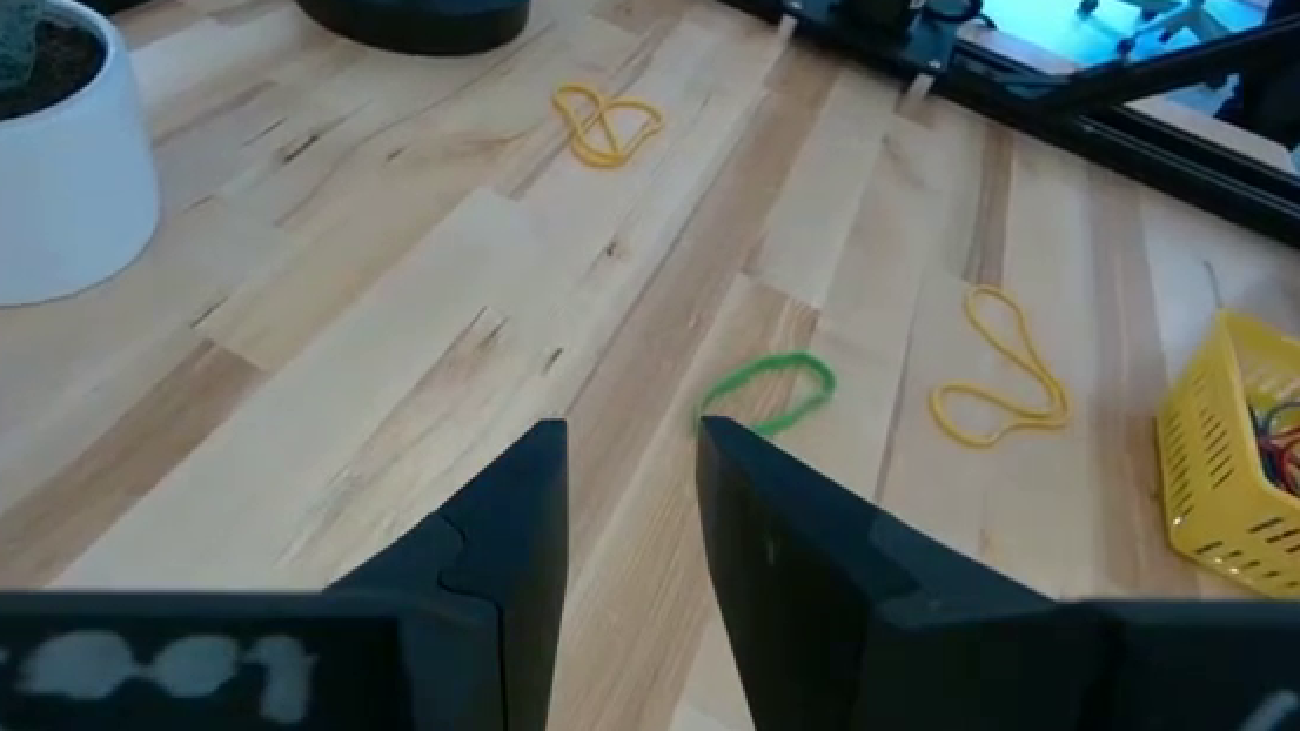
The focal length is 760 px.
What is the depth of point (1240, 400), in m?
0.301
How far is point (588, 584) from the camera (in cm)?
25.4
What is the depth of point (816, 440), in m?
0.317
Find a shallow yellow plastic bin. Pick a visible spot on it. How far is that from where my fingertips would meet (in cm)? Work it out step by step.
Where the fingertips would meet: pixel (642, 454), depth: about 11.0 cm
Shallow yellow plastic bin: pixel (1242, 527), depth: about 28.6 cm
Forward = object depth - fingertip depth = 28.6 - 11.0 = 17.6 cm
Right of the fingertips: about 24.5 cm
Down from the fingertips: about 5.9 cm
Total distance = sqrt(forward^2 + right^2 + down^2) = sqrt(17.6^2 + 24.5^2 + 5.9^2) = 30.7 cm
